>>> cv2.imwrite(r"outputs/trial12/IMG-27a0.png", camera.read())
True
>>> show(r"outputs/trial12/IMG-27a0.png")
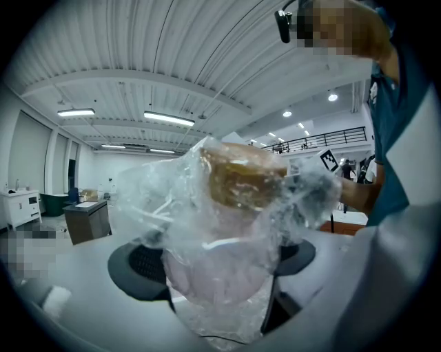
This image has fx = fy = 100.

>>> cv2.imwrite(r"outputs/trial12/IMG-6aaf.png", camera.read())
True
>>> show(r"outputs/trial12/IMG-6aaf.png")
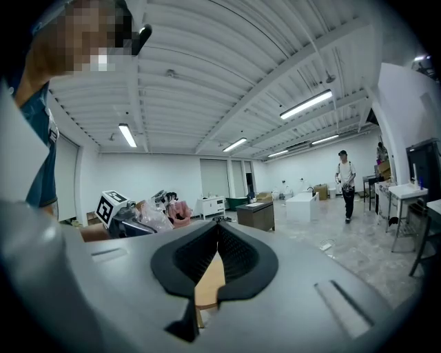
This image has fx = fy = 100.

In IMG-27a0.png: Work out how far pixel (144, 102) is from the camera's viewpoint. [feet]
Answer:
6.0
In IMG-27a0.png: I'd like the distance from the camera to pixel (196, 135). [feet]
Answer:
12.0
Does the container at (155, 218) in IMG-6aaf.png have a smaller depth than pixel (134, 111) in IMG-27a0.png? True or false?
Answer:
True
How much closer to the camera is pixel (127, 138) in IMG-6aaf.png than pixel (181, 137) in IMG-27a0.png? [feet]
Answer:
7.2
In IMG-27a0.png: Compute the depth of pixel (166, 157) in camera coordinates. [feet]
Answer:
19.4
